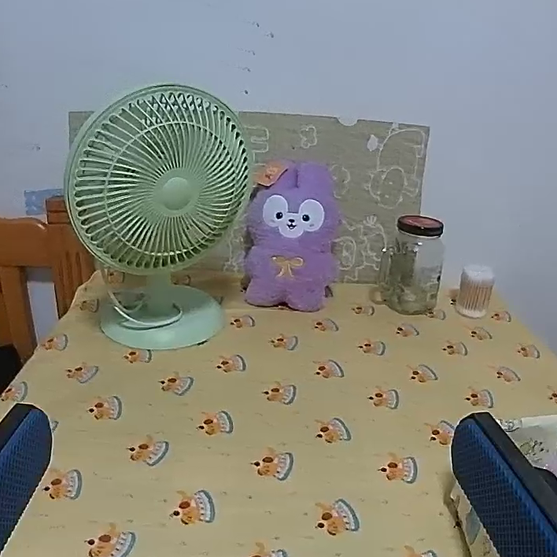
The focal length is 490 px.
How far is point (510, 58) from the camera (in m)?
0.675
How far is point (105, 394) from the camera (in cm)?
49.8
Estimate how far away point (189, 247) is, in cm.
54.3
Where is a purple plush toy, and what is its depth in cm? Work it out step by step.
Position in the image: (293, 219)
Opposite edges: (290, 306), (294, 162)
Size in pixels = √((294 − 290)² + (306 − 162)²) = 144 px
Real size ≈ 22.0 cm
Distance = focal length × real size / size in pixels = 490 × 22.0 / 144 = 74.9 cm
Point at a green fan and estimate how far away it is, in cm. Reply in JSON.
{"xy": [157, 179], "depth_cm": 48.1}
